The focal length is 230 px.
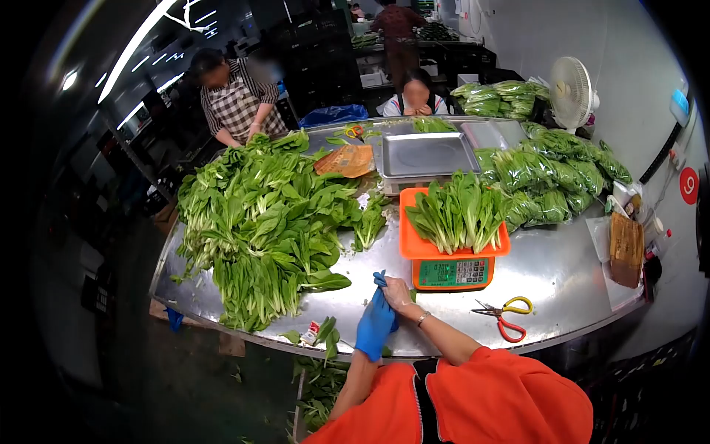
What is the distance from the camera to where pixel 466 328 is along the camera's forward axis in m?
0.528

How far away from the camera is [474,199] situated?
0.495 metres

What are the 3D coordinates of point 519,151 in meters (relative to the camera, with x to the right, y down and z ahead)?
(0.542, -0.251, 0.658)

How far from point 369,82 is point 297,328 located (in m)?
2.969

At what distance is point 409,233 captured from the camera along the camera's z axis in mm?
600

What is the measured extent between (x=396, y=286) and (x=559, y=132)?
900 mm

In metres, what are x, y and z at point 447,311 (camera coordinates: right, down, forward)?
(0.218, 0.246, 0.565)

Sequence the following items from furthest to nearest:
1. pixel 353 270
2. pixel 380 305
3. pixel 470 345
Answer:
1. pixel 353 270
2. pixel 380 305
3. pixel 470 345

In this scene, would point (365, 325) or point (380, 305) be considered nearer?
point (365, 325)

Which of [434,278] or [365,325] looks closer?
[365,325]

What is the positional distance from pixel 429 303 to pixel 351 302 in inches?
8.86

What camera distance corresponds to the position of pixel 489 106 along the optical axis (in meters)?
1.021

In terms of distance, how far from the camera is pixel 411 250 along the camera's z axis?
0.572 m

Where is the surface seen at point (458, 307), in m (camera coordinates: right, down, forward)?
(0.250, 0.237, 0.563)

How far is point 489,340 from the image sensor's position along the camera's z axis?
1.611 ft

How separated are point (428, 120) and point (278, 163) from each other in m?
0.713

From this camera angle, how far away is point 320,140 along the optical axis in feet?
3.639

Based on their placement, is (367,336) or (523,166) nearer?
(367,336)

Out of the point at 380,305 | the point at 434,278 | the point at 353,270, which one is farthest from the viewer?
the point at 353,270

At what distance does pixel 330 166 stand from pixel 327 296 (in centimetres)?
54.3

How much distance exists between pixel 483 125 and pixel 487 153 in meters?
0.322

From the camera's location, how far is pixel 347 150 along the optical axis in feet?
3.294

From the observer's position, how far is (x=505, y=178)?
2.128 feet
